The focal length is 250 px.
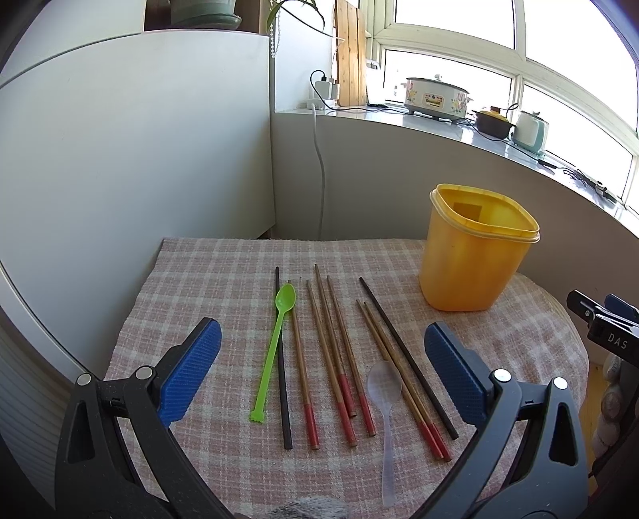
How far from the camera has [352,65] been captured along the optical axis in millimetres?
712

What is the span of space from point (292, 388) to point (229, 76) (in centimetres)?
53.4

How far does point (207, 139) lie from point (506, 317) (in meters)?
0.583

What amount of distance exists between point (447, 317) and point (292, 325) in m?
0.181

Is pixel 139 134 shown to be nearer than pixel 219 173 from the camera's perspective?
Yes

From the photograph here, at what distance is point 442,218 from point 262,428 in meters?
0.257

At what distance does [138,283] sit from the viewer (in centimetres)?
35.8

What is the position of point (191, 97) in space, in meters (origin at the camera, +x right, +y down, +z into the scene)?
(-0.234, -0.281, 0.334)

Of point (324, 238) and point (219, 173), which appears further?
point (324, 238)

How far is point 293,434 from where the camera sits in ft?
0.509

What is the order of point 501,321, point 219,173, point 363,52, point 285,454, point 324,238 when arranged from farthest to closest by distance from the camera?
point 363,52, point 324,238, point 219,173, point 501,321, point 285,454

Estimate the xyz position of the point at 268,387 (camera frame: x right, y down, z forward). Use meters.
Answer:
(-0.046, 0.118, 0.188)

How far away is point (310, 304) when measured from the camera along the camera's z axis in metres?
0.272

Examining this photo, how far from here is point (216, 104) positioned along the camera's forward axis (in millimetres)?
390

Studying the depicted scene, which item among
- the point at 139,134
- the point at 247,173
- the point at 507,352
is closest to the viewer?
the point at 507,352

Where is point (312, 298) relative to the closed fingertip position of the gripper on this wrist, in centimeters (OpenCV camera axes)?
(-0.9, 1.7, 14.5)

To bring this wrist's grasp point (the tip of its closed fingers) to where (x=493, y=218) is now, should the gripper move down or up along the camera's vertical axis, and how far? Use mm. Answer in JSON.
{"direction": "up", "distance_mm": 82}

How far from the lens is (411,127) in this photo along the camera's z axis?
0.407 metres

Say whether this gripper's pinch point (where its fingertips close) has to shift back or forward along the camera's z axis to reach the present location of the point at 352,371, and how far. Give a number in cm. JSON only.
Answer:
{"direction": "forward", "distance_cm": 7.5}

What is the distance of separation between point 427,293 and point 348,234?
33.2 cm

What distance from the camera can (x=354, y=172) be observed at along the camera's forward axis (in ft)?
1.659

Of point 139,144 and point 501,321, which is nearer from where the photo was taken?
point 501,321

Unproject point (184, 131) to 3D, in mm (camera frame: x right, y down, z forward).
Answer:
(-247, -220, 356)

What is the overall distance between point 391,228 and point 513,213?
29.5cm

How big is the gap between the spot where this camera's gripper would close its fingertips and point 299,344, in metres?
0.112

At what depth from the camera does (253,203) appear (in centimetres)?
60.0

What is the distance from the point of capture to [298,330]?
24.3 cm
